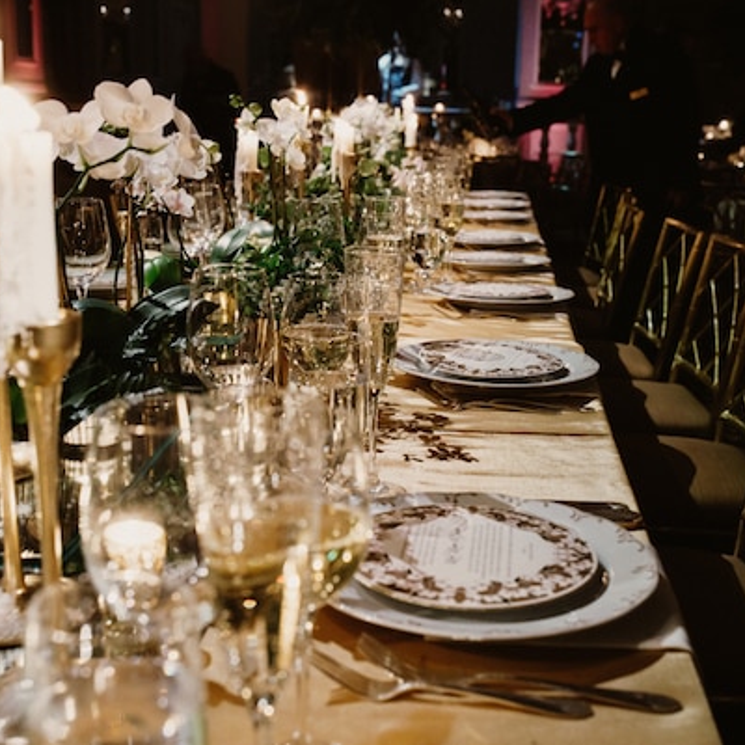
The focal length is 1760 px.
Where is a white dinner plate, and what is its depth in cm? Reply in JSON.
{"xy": [522, 621], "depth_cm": 147.2}
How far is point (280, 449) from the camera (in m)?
1.343
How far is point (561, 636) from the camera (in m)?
1.462
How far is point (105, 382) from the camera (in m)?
1.726
